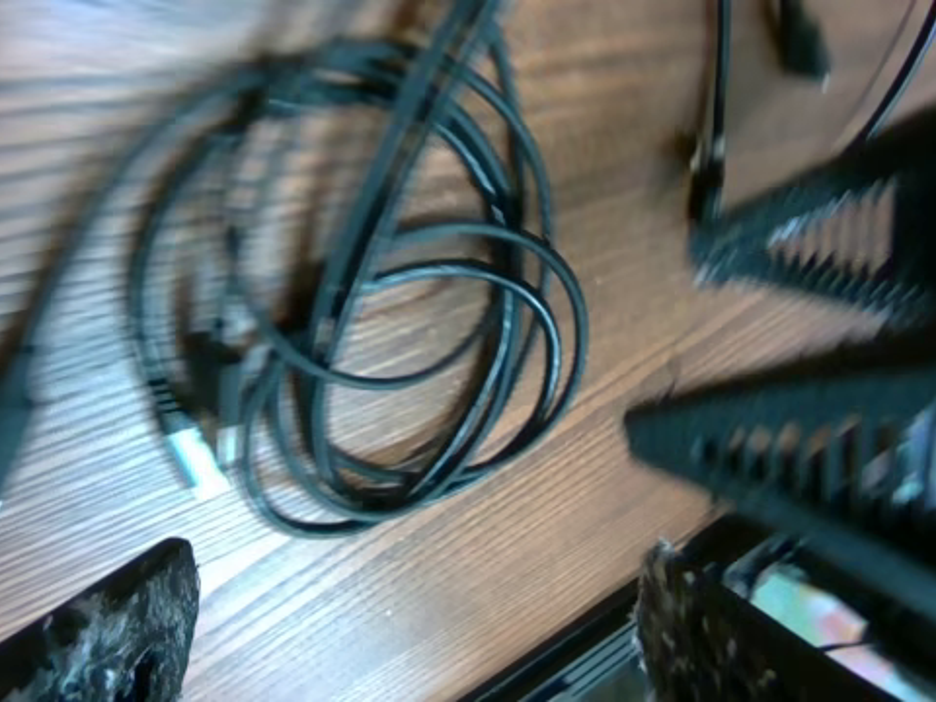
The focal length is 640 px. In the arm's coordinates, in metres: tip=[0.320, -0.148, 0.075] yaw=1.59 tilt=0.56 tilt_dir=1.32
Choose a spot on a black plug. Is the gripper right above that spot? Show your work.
Black plug: pixel (800, 36)
Where the gripper would land: (247, 327)
Gap right in the image: about 0.199 m
Gap up in the image: about 0.053 m
Image right, in the arm's axes = (cos(yaw), sin(yaw)) = (cos(1.59), sin(1.59)) = (-0.019, 1.000)
Image up, in the arm's axes = (-sin(yaw), cos(yaw)) = (-1.000, -0.019)
Move = gap right * image right + gap up * image up = 0.199 * (-0.019, 1.000) + 0.053 * (-1.000, -0.019) = (-0.057, 0.198) m
Target = tip + move = (0.320, -0.148) + (-0.057, 0.198) = (0.263, 0.050) m
Length of the move = sqrt((-0.057)^2 + 0.198^2) = 0.206 m
Lined up (within 0.02 m)? 0.206 >= 0.02, so no
